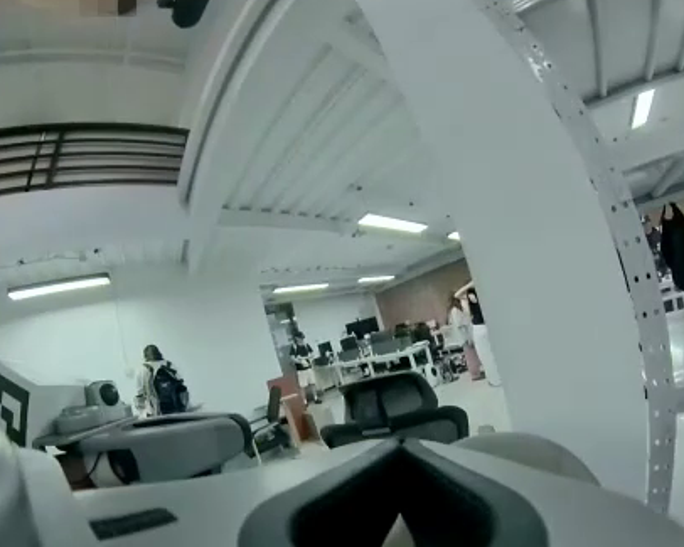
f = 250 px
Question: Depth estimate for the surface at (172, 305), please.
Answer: 305.3 cm

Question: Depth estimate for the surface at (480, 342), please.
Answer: 277.5 cm

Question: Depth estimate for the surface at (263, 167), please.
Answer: 228.6 cm

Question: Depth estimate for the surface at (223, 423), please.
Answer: 13.0 cm

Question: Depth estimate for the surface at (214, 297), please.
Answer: 343.3 cm

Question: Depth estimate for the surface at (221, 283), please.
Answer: 356.4 cm

